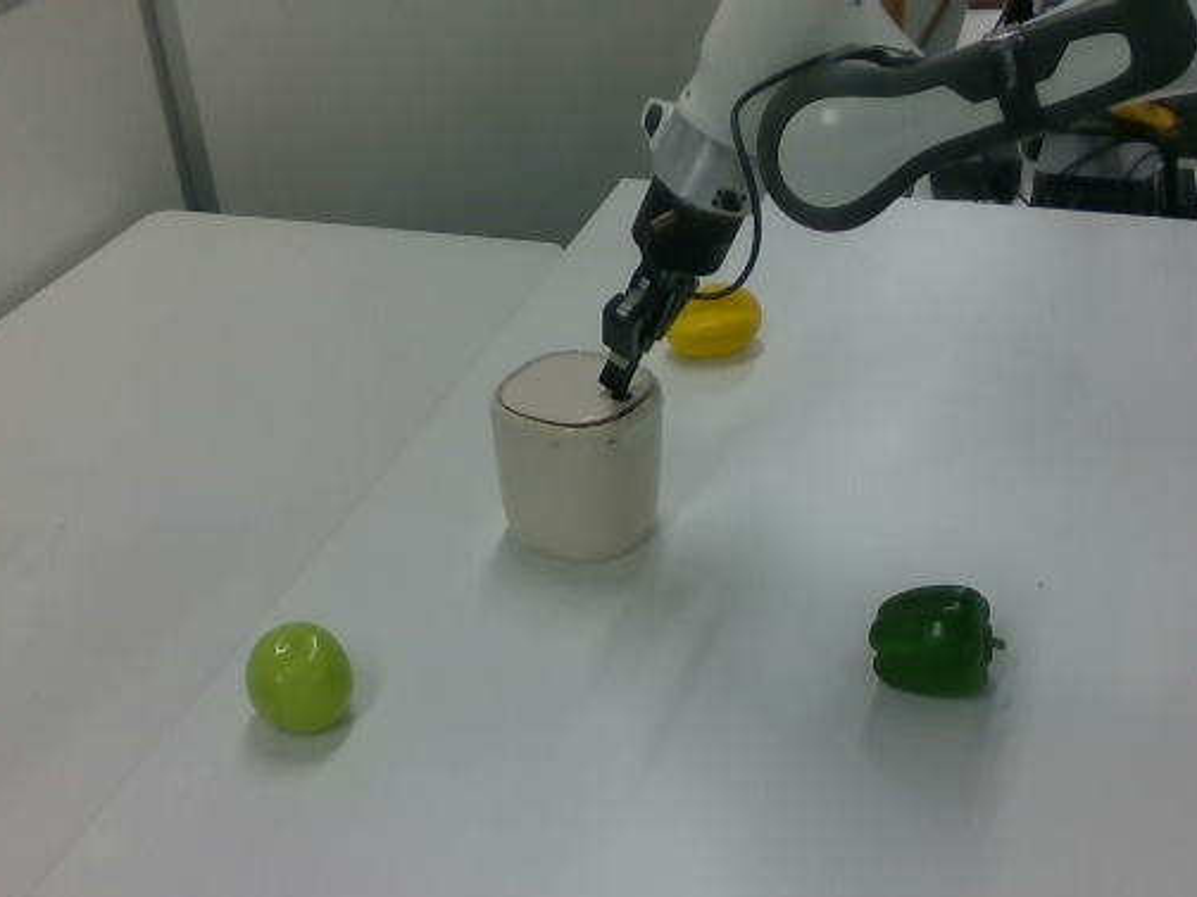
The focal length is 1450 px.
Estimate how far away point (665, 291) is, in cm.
110.4
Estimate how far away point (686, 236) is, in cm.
106.0
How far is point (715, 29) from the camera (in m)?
0.990
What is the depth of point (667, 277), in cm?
109.1
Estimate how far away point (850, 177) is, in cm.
89.7
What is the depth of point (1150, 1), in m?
0.822
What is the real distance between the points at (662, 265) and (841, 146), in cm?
21.1
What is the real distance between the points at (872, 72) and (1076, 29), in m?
0.120
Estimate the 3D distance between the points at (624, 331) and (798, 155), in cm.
23.0
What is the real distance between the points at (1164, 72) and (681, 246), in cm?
34.6
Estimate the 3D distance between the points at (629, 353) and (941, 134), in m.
0.315
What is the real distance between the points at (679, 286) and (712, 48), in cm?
19.2
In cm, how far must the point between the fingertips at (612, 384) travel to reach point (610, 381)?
1.6
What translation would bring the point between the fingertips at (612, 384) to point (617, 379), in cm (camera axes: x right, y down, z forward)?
0.3, -0.1, -2.1
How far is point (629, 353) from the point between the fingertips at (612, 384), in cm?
6.3
